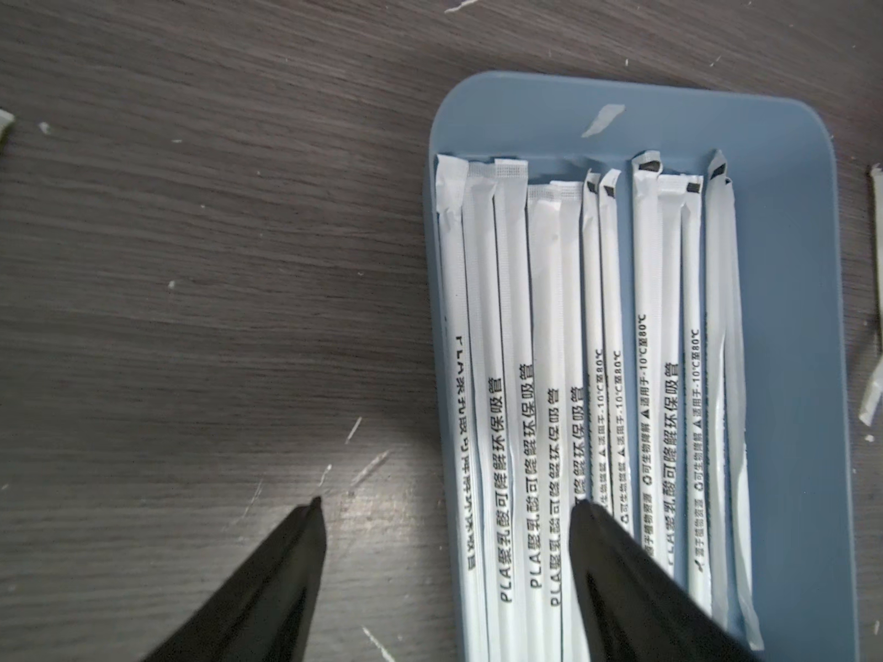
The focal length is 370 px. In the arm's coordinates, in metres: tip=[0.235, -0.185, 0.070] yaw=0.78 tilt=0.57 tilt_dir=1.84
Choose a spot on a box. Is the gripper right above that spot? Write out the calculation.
Box: at (794, 342)
Where the gripper would land: (393, 455)
Error right in the picture ≈ 0.193 m
Error up in the picture ≈ 0.041 m
Picture right, in the arm's axes = (cos(yaw), sin(yaw)) = (cos(0.78), sin(0.78)) = (0.711, 0.703)
Picture up, in the arm's axes = (-sin(yaw), cos(yaw)) = (-0.703, 0.711)
Move = error right × picture right + error up × picture up = 0.193 × (0.711, 0.703) + 0.041 × (-0.703, 0.711) = (0.108, 0.165) m
Target = tip + move = (0.235, -0.185) + (0.108, 0.165) = (0.343, -0.020) m
Length of the move = √(0.108² + 0.165²) = 0.197 m
Lined up (within 0.02 m)? 0.197 ≥ 0.02, so no
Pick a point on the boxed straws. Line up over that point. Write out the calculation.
Boxed straws: at (560, 342)
Where the gripper would land: (393, 455)
Error right in the picture ≈ 0.071 m
Error up in the picture ≈ 0.044 m
Picture right, in the arm's axes = (cos(yaw), sin(yaw)) = (cos(0.78), sin(0.78)) = (0.711, 0.703)
Picture up, in the arm's axes = (-sin(yaw), cos(yaw)) = (-0.703, 0.711)
Move = error right × picture right + error up × picture up = 0.071 × (0.711, 0.703) + 0.044 × (-0.703, 0.711) = (0.020, 0.081) m
Target = tip + move = (0.235, -0.185) + (0.020, 0.081) = (0.255, -0.104) m
Length of the move = √(0.020² + 0.081²) = 0.083 m
Lined up before moving (within 0.02 m)? 0.083 ≥ 0.02, so no
